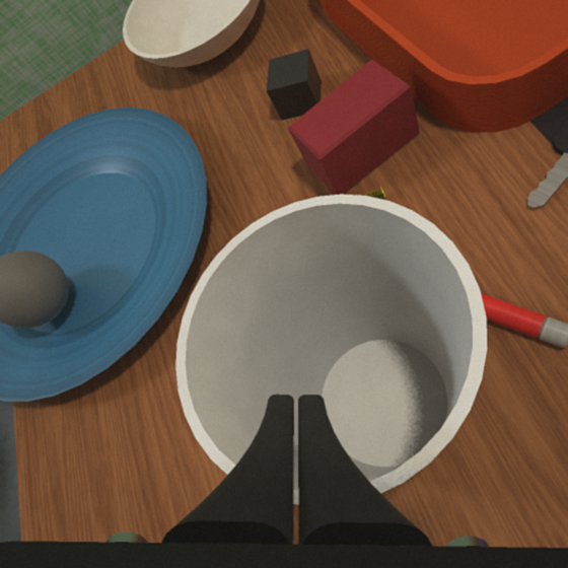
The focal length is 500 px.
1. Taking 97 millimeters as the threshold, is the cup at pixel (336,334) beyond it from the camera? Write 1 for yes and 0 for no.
1
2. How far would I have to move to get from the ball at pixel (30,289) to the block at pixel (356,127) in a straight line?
My estimate is 182 millimeters.
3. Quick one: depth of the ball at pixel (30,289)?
That's 256 millimeters.
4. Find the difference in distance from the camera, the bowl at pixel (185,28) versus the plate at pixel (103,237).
Roughly 57 millimeters.
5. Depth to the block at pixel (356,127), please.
Around 226 millimeters.
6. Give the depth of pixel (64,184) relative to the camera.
It's roughly 336 millimeters from the lens.
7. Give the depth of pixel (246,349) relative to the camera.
Pixel (246,349) sits about 166 millimeters away.
